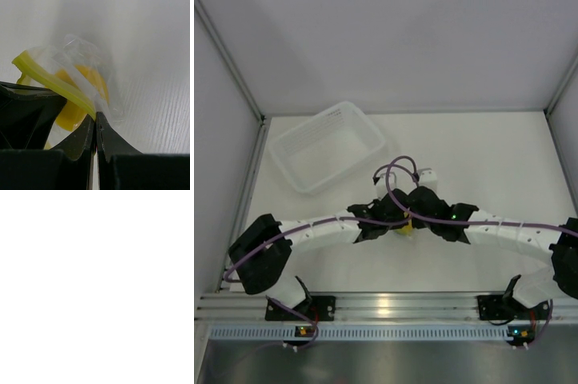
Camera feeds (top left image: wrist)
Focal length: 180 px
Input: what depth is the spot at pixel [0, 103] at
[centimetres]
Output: 9.9 centimetres
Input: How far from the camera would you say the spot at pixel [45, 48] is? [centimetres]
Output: 24.4 centimetres
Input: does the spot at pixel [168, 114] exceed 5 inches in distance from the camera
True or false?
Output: true
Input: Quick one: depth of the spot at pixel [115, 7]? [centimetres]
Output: 22.9 centimetres
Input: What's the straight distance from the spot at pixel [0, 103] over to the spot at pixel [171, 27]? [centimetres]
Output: 20.7 centimetres
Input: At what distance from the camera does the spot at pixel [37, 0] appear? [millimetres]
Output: 245 millimetres
